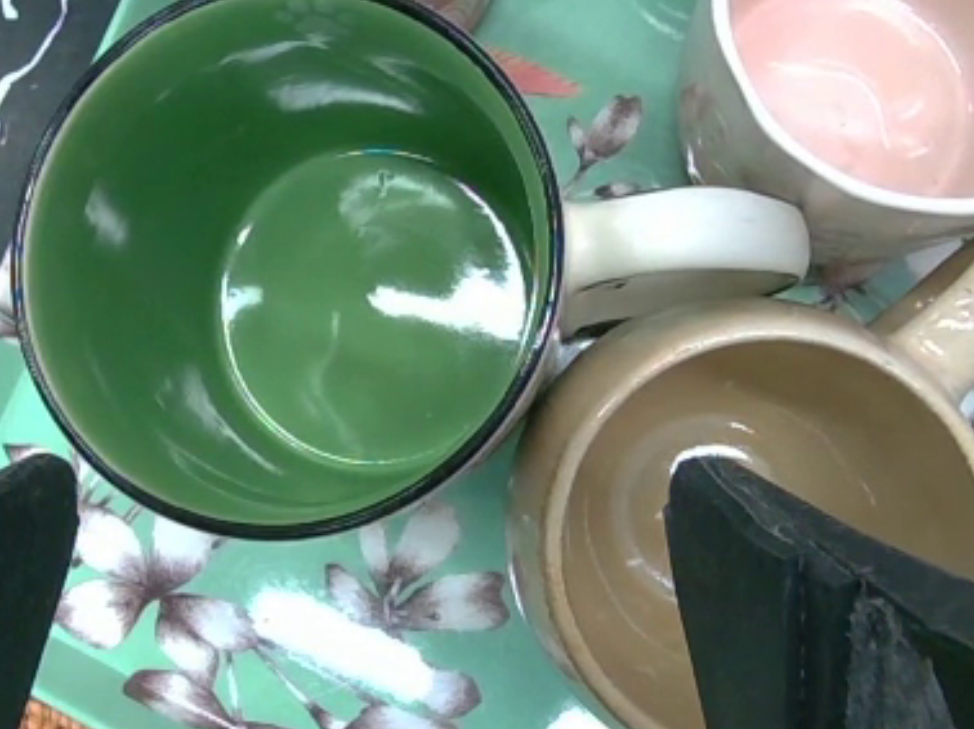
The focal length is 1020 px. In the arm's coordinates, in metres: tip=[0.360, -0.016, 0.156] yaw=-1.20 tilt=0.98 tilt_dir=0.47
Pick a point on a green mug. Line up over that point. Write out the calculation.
Green mug: pixel (282, 248)
Where the gripper would land: (396, 471)
Gap right in the image ≈ -0.047 m
Gap up in the image ≈ 0.061 m
Image right, in the arm's axes = (cos(yaw), sin(yaw)) = (cos(-1.20), sin(-1.20)) = (0.362, -0.932)
Image up, in the arm's axes = (-sin(yaw), cos(yaw)) = (0.932, 0.362)
Move = gap right * image right + gap up * image up = -0.047 * (0.362, -0.932) + 0.061 * (0.932, 0.362) = (0.040, 0.066) m
New position = tip + move = (0.360, -0.016) + (0.040, 0.066) = (0.400, 0.050) m
Length of the move = sqrt(0.040^2 + 0.066^2) = 0.077 m
Lined up before the move (within 0.02 m)? 0.077 >= 0.02, so no
